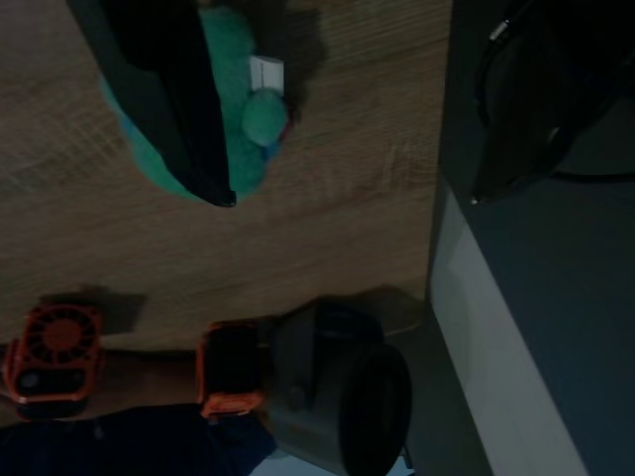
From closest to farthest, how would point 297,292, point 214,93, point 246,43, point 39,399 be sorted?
1. point 214,93
2. point 246,43
3. point 39,399
4. point 297,292

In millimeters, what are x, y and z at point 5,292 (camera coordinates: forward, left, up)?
(337, 270, -47)

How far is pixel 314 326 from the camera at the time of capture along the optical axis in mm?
418

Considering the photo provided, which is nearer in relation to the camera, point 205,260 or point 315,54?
point 315,54

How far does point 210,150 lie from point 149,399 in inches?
17.25

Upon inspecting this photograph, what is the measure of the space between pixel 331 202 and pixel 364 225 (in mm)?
47

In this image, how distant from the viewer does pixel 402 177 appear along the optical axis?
12.33 inches

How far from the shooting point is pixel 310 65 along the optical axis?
223mm

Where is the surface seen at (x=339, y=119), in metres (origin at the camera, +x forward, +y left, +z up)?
(0.260, -0.015, 0.077)

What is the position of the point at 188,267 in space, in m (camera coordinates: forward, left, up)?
(0.351, 0.115, -0.027)

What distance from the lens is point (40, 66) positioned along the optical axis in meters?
0.196

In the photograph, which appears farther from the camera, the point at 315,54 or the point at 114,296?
the point at 114,296

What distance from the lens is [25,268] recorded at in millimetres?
316

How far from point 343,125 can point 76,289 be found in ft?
0.905

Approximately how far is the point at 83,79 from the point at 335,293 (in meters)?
0.317

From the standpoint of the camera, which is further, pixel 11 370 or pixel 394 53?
pixel 11 370

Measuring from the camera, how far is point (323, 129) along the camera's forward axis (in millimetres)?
264

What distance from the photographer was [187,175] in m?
0.092

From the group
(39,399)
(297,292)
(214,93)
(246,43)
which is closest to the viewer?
(214,93)

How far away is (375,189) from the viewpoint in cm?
31.9

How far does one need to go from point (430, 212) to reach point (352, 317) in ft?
0.535

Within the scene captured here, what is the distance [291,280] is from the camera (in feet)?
1.330

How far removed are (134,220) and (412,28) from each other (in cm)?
22.6
